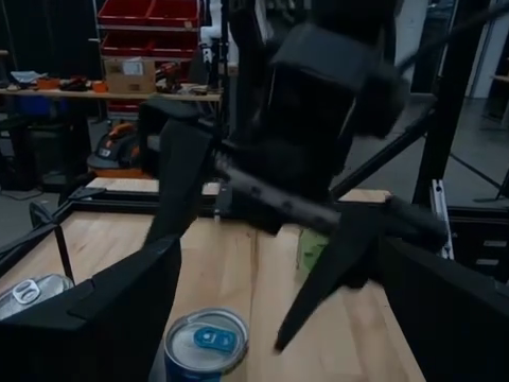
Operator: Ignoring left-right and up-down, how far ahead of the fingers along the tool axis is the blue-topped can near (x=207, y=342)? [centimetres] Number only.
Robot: 7
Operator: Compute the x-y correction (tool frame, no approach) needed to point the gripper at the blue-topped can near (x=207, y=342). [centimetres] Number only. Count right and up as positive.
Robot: -4, -10
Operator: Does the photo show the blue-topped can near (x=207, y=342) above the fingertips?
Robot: no
